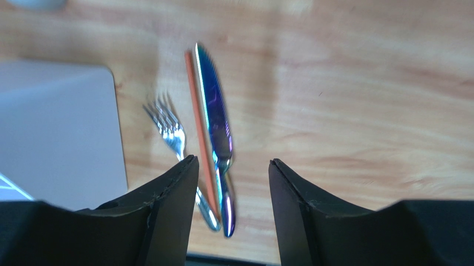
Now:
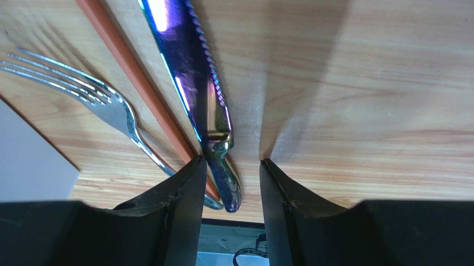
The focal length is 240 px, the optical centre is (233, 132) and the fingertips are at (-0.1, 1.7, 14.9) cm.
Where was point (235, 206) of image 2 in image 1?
[231, 228]
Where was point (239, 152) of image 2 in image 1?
[236, 173]
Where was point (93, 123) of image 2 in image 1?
[158, 147]
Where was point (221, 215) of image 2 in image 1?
[216, 248]
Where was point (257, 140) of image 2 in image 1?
[246, 164]
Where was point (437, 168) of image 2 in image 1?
[350, 188]
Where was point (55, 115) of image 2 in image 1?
[140, 140]
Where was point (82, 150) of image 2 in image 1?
[141, 169]
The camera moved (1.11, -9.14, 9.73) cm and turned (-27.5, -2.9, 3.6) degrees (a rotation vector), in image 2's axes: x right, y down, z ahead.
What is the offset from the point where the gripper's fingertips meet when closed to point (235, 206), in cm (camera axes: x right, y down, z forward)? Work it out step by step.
Match in image 1: (231, 228)
Lens distortion: small
Without the rotation = (231, 228) rotated by (27.5, 2.9, -3.6) degrees = (245, 108)
Shift in y = 108 - 206 = -98 px
Pixels from centre = 108 - 132 = -24 px
Depth = (focal length * move down - pixels from centre * move ahead) / shift = (240 * (-9.14) - (-24) * 9.73) / (-98) = (-2193.6 - (-233.52)) / (-98) = -1960.08 / (-98) = 20.0 cm
Right of the camera = (x - centre x) * depth / focal length = (235 - 233) * 20.0 / 240 = 0.2 cm
Down from the camera = (y - centre y) * depth / focal length = (206 - 132) * 20.0 / 240 = 6.2 cm
Offset = (right, down, depth) - fingertips = (0.2, 6.2, 20.0) - (-0.1, 1.7, 14.9) = (0.3, 4.5, 5.1) cm
Between the fingers? no
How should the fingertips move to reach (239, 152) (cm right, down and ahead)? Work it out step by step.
Match in image 1: (236, 173)
Lens distortion: small
Without the rotation = (236, 173) rotated by (27.5, 2.9, -3.6) degrees = (248, 54)
Shift in y = 54 - 152 = -98 px
Pixels from centre = 54 - 132 = -78 px
Depth = (focal length * move down - pixels from centre * move ahead) / shift = (240 * (-9.14) - (-78) * 9.73) / (-98) = (-2193.6 - (-758.94)) / (-98) = -1434.66 / (-98) = 14.6 cm
Right of the camera = (x - centre x) * depth / focal length = (239 - 233) * 14.6 / 240 = 0.4 cm
Down from the camera = (y - centre y) * depth / focal length = (152 - 132) * 14.6 / 240 = 1.2 cm
Offset = (right, down, depth) - fingertips = (0.4, 1.2, 14.6) - (-0.1, 1.7, 14.9) = (0.5, -0.5, -0.3) cm
Between the fingers? yes
